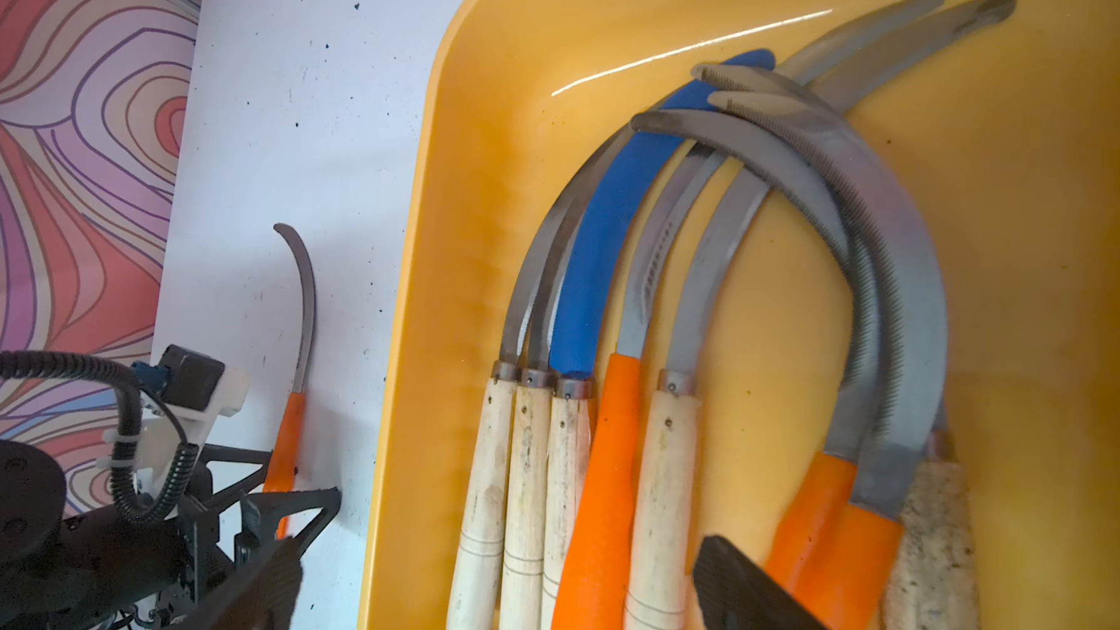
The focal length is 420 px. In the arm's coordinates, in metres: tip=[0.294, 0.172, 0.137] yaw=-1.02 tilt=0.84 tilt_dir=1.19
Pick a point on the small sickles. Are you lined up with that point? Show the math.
Small sickles: at (660, 468)
Spot straight below the gripper: (637, 490)
Error right in the image: about 0.011 m
Error up in the image: about 0.010 m
Image right, in the arm's axes = (cos(yaw), sin(yaw)) = (cos(-1.02), sin(-1.02)) = (0.523, -0.852)
Image up, in the arm's axes = (-sin(yaw), cos(yaw)) = (0.852, 0.523)
Move = error right * image right + error up * image up = 0.011 * (0.523, -0.852) + 0.010 * (0.852, 0.523) = (0.014, -0.004) m
Goal = tip + move = (0.294, 0.172) + (0.014, -0.004) = (0.308, 0.168) m
Length of the move = sqrt(0.014^2 + (-0.004)^2) = 0.015 m
Lined up (within 0.02 m)? 0.015 < 0.02, so yes
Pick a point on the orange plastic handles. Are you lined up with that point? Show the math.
Orange plastic handles: at (597, 531)
Spot straight below the gripper: (637, 490)
Error right in the image: about -0.018 m
Error up in the image: about -0.017 m
Image right, in the arm's axes = (cos(yaw), sin(yaw)) = (cos(-1.02), sin(-1.02)) = (0.523, -0.852)
Image up, in the arm's axes = (-sin(yaw), cos(yaw)) = (0.852, 0.523)
Move = error right * image right + error up * image up = -0.018 * (0.523, -0.852) + (-0.017) * (0.852, 0.523) = (-0.024, 0.006) m
Goal = tip + move = (0.294, 0.172) + (-0.024, 0.006) = (0.270, 0.178) m
Length of the move = sqrt((-0.024)^2 + 0.006^2) = 0.025 m
Lined up (within 0.02 m)? 0.025 >= 0.02, so no
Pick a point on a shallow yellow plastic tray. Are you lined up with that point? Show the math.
Shallow yellow plastic tray: at (461, 220)
Spot straight below the gripper: (637, 490)
Error right in the image: about -0.081 m
Error up in the image: about 0.124 m
Image right, in the arm's axes = (cos(yaw), sin(yaw)) = (cos(-1.02), sin(-1.02)) = (0.523, -0.852)
Image up, in the arm's axes = (-sin(yaw), cos(yaw)) = (0.852, 0.523)
Move = error right * image right + error up * image up = -0.081 * (0.523, -0.852) + 0.124 * (0.852, 0.523) = (0.063, 0.134) m
Goal = tip + move = (0.294, 0.172) + (0.063, 0.134) = (0.357, 0.306) m
Length of the move = sqrt(0.063^2 + 0.134^2) = 0.148 m
Lined up (within 0.02 m)? 0.148 >= 0.02, so no
